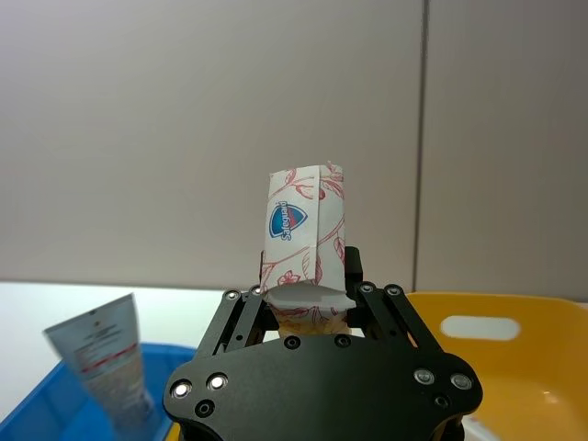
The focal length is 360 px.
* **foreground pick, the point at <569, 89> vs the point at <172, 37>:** the point at <569, 89>
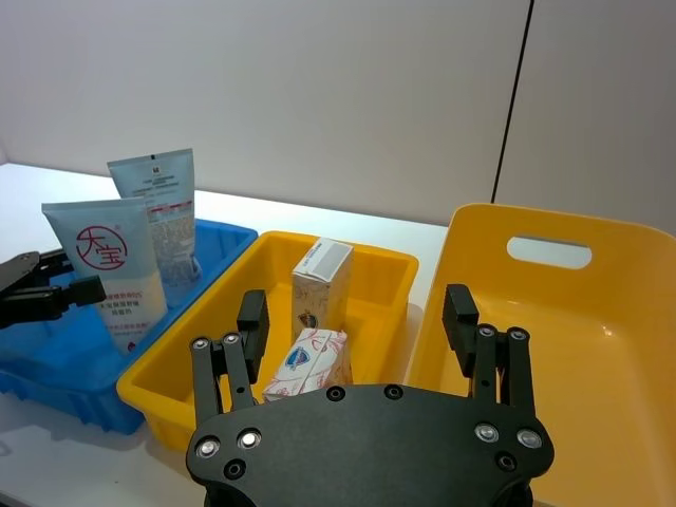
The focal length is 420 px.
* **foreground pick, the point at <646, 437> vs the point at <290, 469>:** the point at <290, 469>
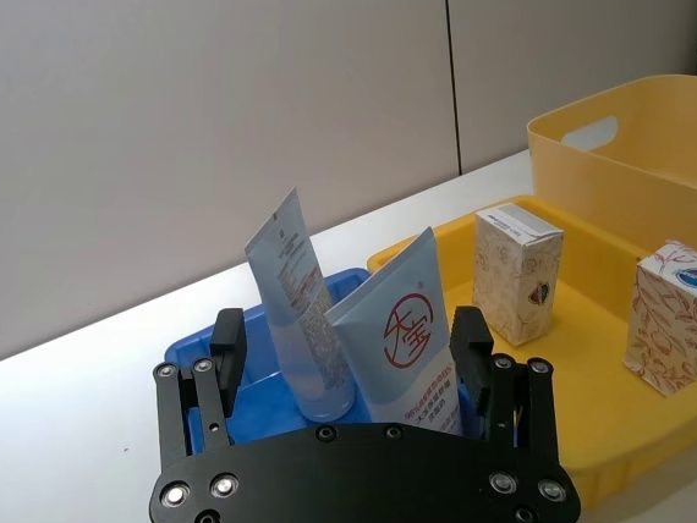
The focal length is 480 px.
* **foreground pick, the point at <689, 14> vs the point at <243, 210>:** the point at <243, 210>
